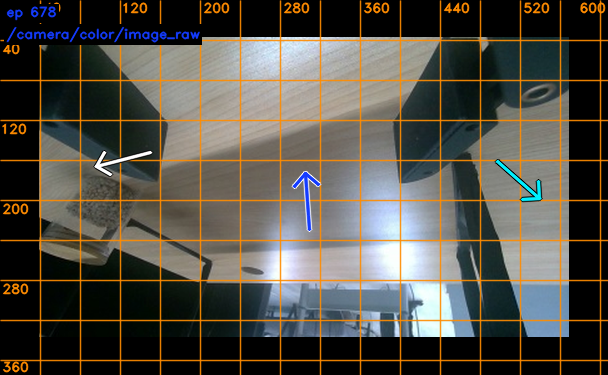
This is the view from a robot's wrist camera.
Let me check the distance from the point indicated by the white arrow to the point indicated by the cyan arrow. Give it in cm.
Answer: 47.4 cm
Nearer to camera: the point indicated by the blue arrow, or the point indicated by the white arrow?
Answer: the point indicated by the blue arrow
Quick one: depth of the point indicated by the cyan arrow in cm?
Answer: 25.9 cm
